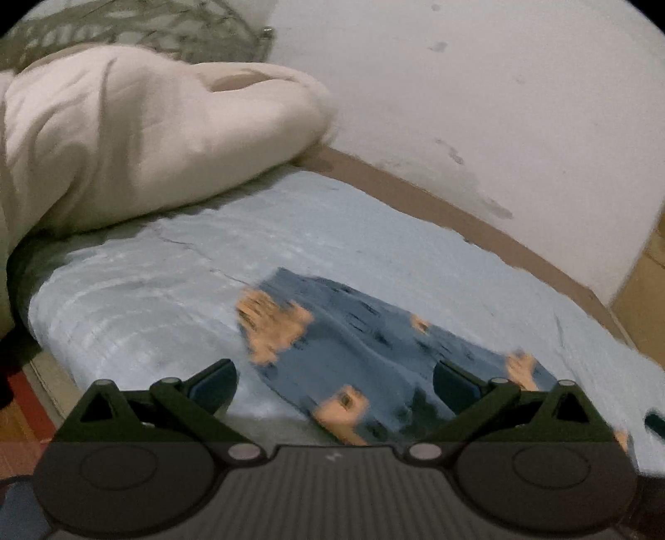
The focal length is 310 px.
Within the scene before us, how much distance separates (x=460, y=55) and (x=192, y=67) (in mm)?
1148

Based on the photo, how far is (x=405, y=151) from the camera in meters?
1.36

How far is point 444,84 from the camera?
3.744ft

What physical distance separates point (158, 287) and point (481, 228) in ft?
3.92

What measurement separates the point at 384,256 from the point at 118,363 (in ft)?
1.16

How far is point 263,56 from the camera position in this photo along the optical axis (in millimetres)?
1361

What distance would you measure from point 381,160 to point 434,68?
552 mm

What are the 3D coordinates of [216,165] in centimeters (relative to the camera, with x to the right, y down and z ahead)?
(-14.8, -15.1, 34.4)

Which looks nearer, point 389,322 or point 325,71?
point 389,322

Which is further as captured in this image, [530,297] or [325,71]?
[325,71]

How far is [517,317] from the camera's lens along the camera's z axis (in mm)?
414

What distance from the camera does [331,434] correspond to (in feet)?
0.50

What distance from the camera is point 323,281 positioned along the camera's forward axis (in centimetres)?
26.0

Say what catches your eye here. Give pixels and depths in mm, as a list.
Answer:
- light blue bedsheet [146, 291]: 202 mm
- bulky cream duvet [146, 133]: 242 mm

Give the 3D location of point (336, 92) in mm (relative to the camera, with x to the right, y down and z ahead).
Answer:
(3, -991, 1352)

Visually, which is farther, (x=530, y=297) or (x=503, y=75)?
(x=503, y=75)

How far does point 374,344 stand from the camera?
0.23 m

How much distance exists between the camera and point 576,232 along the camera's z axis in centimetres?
114.1
